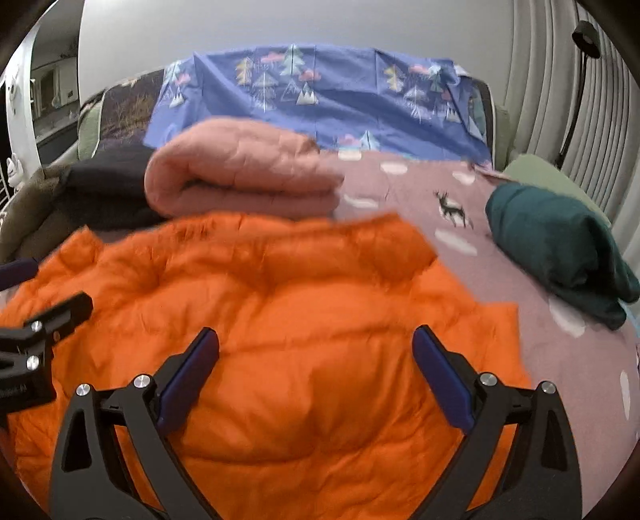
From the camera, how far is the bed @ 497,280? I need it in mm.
About 216 mm.
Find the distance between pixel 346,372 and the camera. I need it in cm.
About 9.4 cm.
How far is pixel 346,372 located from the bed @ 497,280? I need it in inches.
About 8.8 in.
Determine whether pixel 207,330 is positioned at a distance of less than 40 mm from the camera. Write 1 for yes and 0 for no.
0
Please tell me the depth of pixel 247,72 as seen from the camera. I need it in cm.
About 74.4 cm.
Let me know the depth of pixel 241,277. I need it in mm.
About 149 mm.
